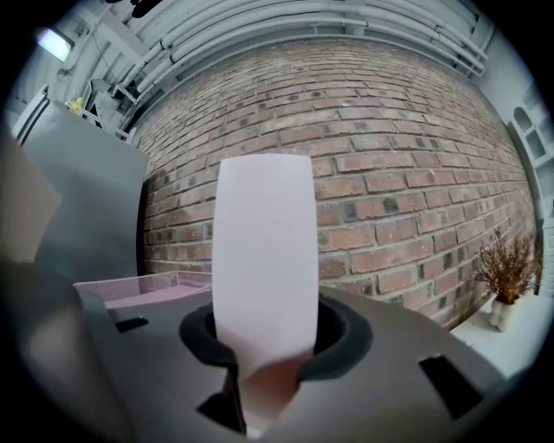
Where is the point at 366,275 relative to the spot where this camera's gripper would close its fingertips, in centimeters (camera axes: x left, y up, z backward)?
(-20.3, -7.1, -13.2)

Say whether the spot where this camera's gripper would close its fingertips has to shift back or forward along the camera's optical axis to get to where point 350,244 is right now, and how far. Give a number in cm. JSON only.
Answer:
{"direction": "forward", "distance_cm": 15.1}

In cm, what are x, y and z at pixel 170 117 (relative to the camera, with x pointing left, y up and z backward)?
(65.0, 62.7, -54.9)

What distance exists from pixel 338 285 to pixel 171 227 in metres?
0.52

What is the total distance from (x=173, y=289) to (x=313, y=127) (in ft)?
2.01

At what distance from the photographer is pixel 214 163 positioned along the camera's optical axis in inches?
14.77

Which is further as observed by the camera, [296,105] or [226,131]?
[226,131]

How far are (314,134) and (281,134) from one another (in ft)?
0.30

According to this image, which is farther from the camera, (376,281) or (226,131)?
(226,131)

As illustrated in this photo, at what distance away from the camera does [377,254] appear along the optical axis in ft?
0.78

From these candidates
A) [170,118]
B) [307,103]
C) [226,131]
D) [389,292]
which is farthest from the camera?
[170,118]

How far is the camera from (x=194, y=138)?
429 mm

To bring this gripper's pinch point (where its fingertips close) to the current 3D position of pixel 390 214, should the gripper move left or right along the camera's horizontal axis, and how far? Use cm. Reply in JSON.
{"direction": "right", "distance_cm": 26.8}

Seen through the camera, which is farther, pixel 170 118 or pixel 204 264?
pixel 170 118

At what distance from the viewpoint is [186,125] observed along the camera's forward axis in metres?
0.47

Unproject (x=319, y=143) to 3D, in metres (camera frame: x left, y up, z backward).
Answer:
(-0.114, 0.198, -0.306)

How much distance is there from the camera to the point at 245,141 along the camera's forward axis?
1.183 ft

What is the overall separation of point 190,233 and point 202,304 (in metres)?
0.37

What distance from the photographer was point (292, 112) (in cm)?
34.1

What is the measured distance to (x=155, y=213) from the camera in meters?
0.42

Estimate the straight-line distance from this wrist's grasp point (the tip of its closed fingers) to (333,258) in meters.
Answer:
0.20

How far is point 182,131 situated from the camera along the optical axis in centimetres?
46.9

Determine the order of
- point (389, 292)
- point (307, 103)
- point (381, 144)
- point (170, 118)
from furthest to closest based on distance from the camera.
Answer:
point (170, 118) → point (307, 103) → point (381, 144) → point (389, 292)

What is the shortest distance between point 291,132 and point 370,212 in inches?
11.53

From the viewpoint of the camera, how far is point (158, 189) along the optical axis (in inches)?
17.18

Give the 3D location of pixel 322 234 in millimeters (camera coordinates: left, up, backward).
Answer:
(-100, -33, -274)

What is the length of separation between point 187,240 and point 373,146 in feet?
1.95
